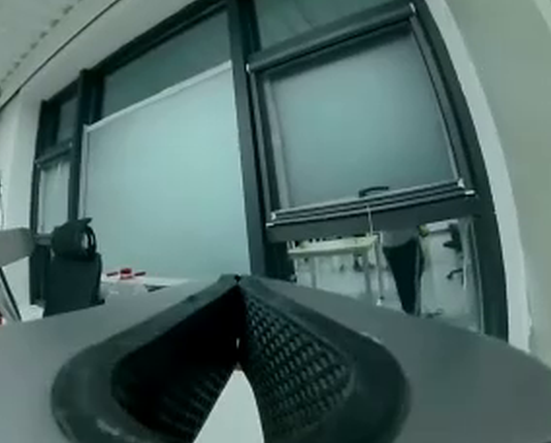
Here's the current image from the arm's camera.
1. How far does the surface at (129, 282) lie from the point of view of this shot, in meters? Leave out the unit.
1.56
2. For this image, determine the depth of the surface at (363, 57). (Unit: meters) Leave out the unit.
1.16
3. What is the depth value of the surface at (420, 57), in meters? Leave out the unit.
1.06
4. From the camera, how far is the surface at (49, 41), in meters? Leave out the unit.
1.74
